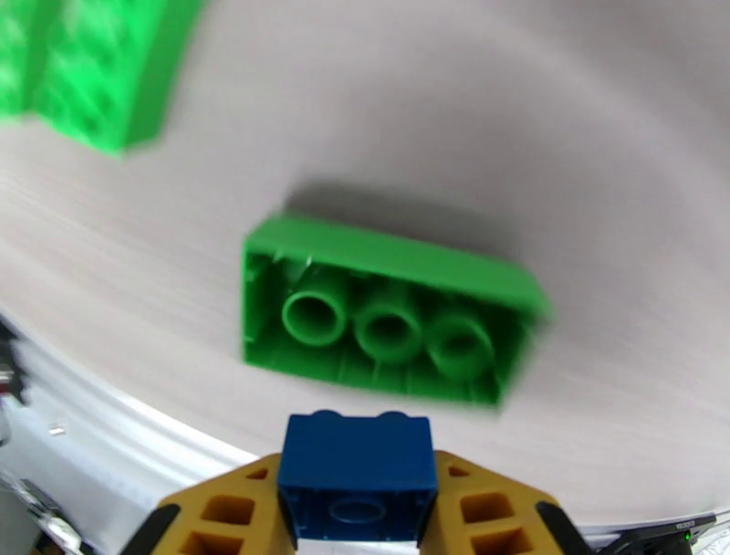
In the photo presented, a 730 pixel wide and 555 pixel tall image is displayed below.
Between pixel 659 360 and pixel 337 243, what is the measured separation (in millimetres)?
114

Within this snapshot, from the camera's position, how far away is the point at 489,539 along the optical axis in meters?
0.055

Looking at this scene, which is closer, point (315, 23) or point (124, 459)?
point (315, 23)

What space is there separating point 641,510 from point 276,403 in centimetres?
22.0

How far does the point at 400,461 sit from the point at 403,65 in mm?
80

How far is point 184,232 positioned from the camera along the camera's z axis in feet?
0.320

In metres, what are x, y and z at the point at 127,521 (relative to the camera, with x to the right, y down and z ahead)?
(-0.197, 0.202, 0.225)

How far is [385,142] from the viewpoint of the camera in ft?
0.267

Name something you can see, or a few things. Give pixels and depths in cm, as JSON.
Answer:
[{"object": "dark blue brick", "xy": [356, 466], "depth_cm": 6.5}, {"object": "upside-down green brick", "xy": [388, 319], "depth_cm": 8.2}]

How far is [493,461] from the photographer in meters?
0.125

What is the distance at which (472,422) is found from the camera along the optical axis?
0.116 meters

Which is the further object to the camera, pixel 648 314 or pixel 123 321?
pixel 123 321

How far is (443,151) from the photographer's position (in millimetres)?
81

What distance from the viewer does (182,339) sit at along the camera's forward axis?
0.378ft

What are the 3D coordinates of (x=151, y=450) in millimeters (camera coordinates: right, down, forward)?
(-102, 82, 153)

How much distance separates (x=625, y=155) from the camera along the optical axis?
0.239ft

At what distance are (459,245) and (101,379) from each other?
0.503ft

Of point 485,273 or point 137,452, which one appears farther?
point 137,452
